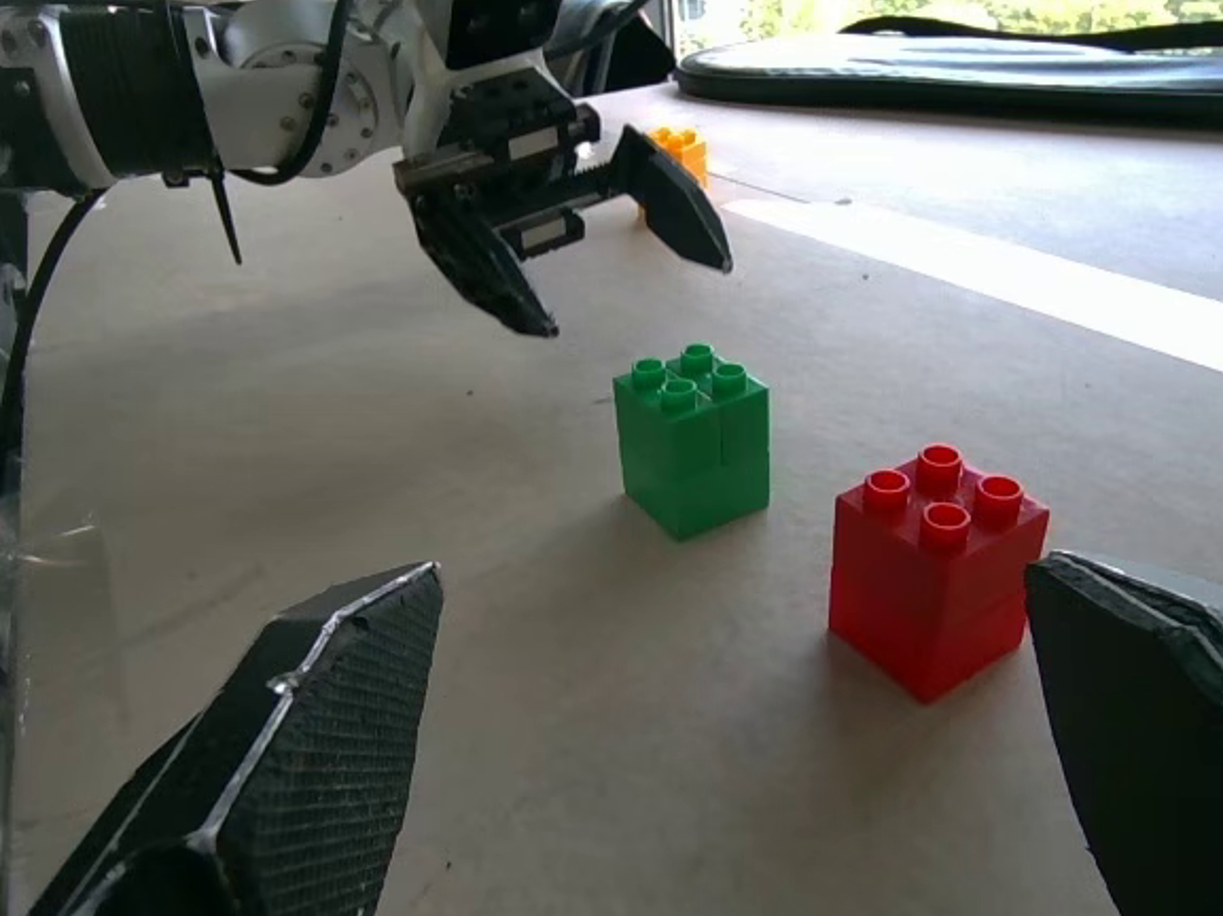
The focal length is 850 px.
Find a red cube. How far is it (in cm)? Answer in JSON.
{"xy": [935, 535], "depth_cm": 15.5}
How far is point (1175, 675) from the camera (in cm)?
6.9
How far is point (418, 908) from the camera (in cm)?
14.2
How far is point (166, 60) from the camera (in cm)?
28.4
